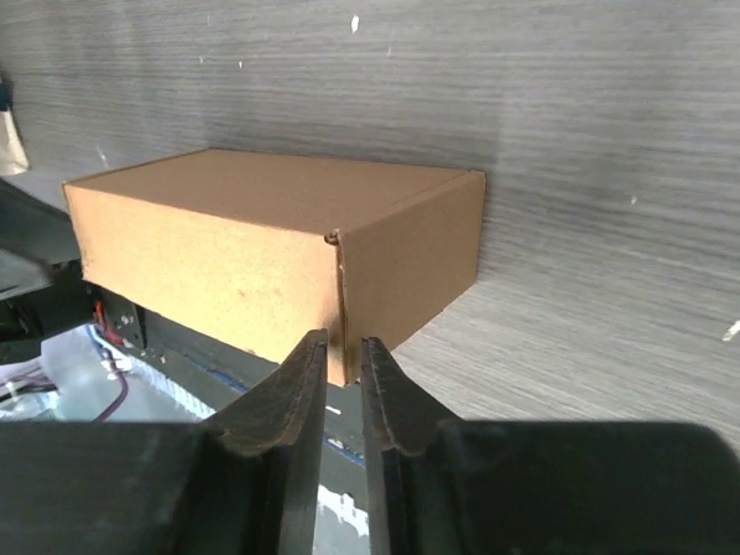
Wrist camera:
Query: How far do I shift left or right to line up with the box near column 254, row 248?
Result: Left 0.028 metres
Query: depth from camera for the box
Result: 0.154 metres
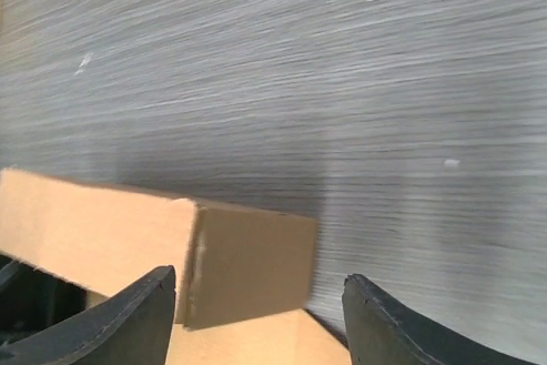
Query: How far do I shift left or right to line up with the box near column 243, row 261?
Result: Left 0.007 metres
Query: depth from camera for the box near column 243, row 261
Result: 0.193 metres
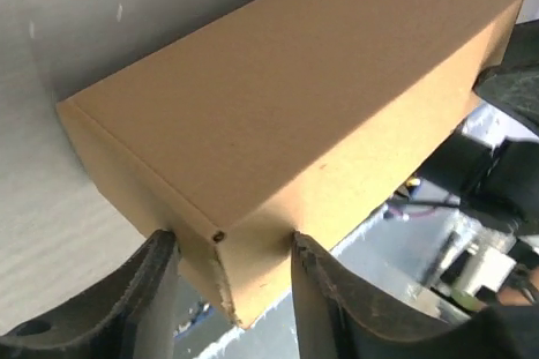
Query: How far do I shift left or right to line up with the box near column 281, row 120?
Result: Right 0.015 metres
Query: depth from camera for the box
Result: 0.150 metres
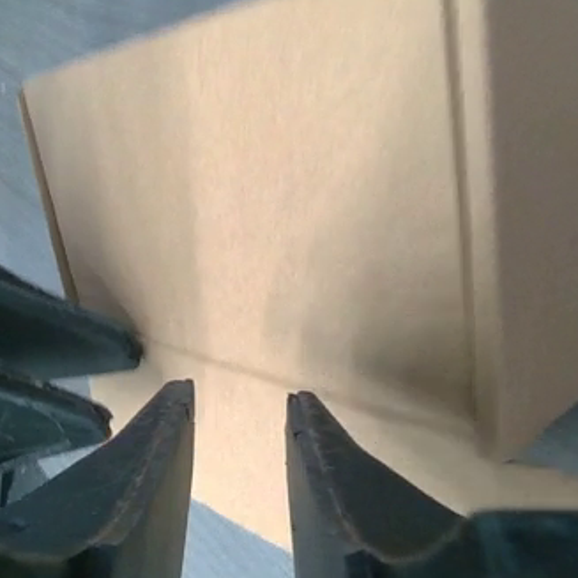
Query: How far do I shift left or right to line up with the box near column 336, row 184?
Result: Right 0.021 metres
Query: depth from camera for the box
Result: 0.146 metres
